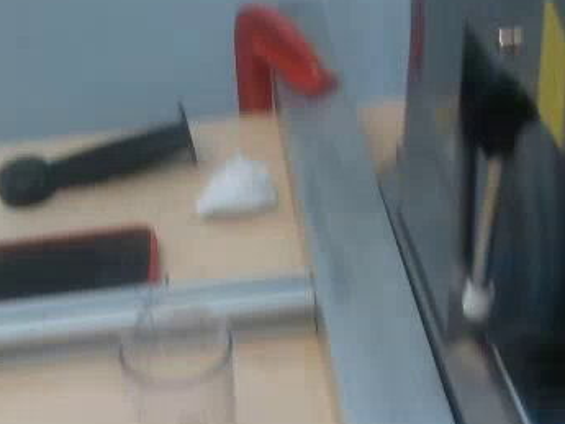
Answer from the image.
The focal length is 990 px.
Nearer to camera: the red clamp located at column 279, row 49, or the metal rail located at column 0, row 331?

The metal rail.

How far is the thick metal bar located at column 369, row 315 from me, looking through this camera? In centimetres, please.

53.3 centimetres.

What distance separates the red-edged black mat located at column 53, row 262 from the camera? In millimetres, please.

669 millimetres.

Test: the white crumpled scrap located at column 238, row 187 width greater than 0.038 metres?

Yes.

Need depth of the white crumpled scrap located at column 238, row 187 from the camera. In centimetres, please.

70.0 centimetres.

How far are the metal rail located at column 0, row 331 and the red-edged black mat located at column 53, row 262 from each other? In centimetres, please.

8.3 centimetres.

